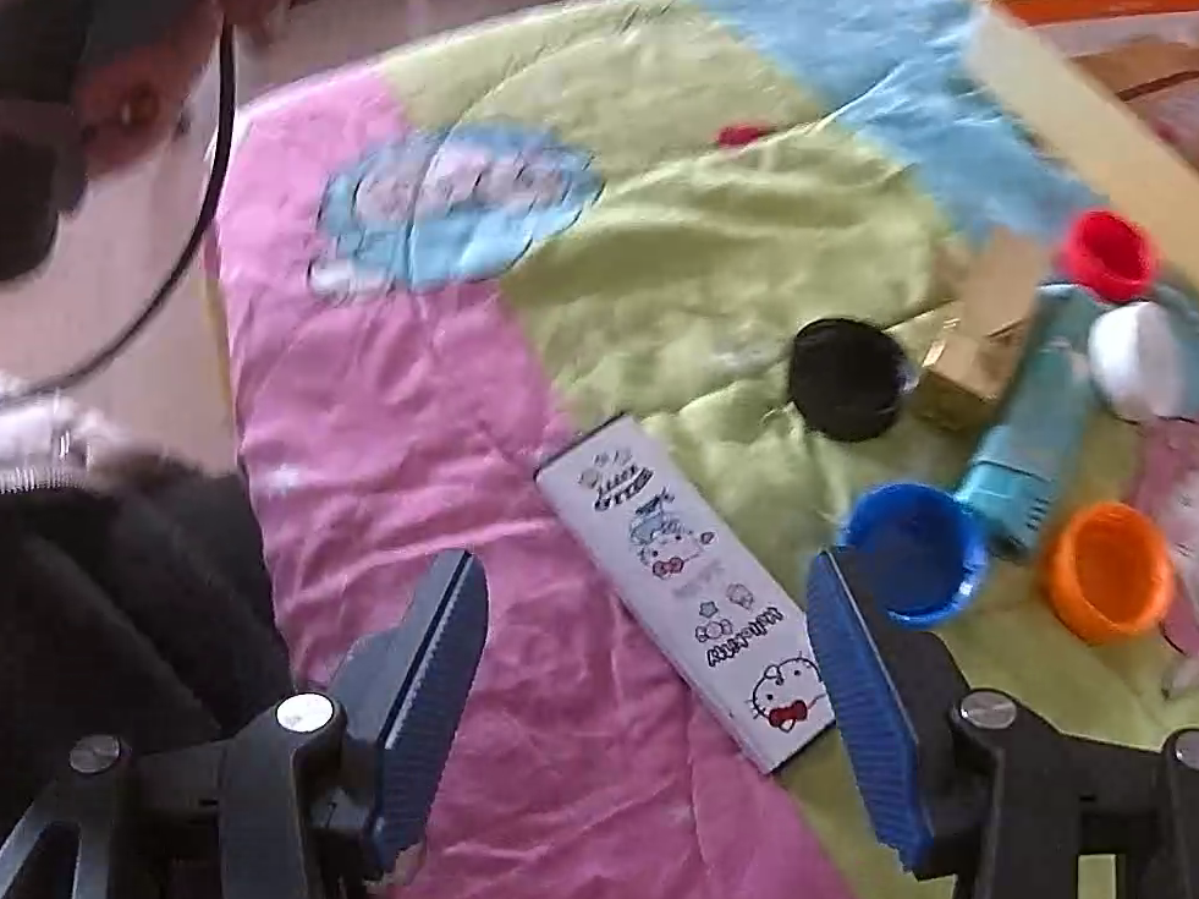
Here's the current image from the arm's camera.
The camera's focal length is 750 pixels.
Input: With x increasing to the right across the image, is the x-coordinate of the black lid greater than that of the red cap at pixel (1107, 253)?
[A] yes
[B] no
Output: B
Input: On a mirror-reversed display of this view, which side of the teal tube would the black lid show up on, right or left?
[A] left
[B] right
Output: B
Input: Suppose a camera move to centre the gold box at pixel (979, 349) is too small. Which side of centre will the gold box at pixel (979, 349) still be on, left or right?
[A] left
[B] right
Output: B
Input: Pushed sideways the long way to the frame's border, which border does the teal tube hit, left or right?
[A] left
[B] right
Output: A
